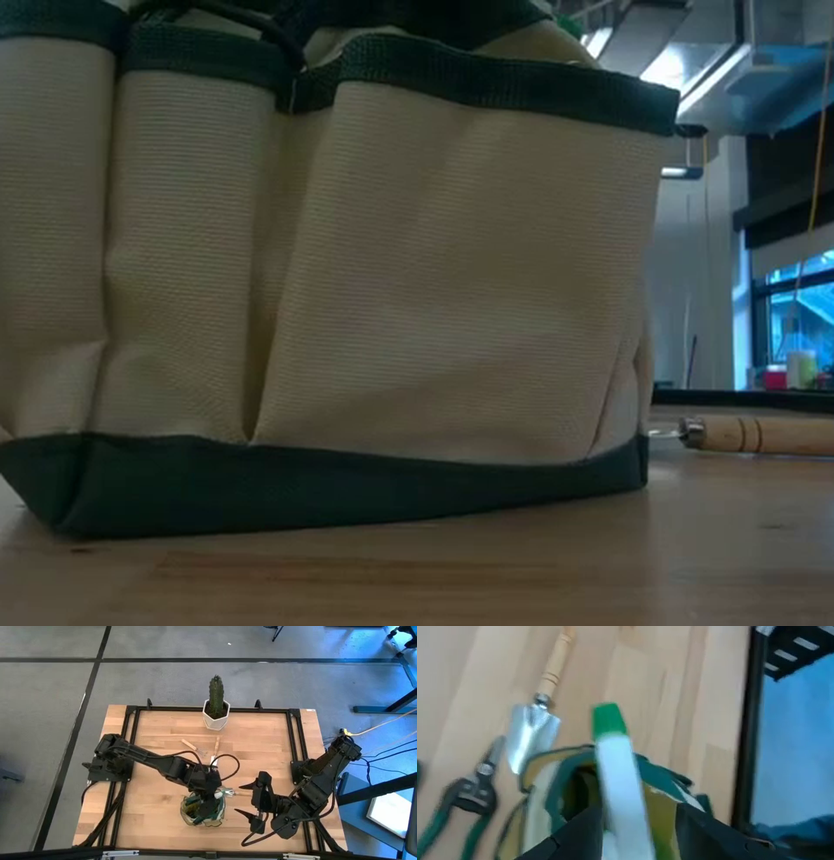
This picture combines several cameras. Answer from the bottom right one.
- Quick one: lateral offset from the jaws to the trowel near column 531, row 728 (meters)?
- Left by 0.092 meters.
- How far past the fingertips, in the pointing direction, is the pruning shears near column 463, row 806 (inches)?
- About 4.9 inches.
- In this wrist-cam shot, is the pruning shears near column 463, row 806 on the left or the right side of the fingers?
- Left.
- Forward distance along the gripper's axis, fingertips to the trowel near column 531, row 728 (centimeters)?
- About 18.1 centimeters.
